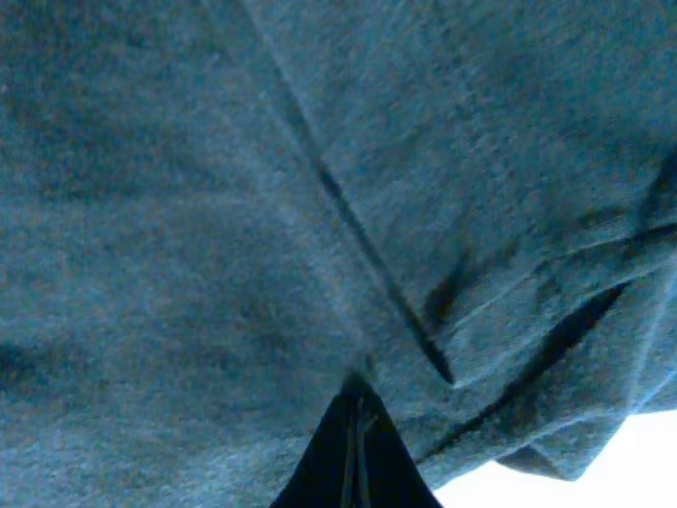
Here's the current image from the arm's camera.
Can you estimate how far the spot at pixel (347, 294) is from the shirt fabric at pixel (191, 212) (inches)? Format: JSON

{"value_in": 1.7}

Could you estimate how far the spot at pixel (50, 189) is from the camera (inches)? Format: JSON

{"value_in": 4.0}

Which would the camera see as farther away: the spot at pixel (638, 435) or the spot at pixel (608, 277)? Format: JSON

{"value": "spot at pixel (638, 435)"}

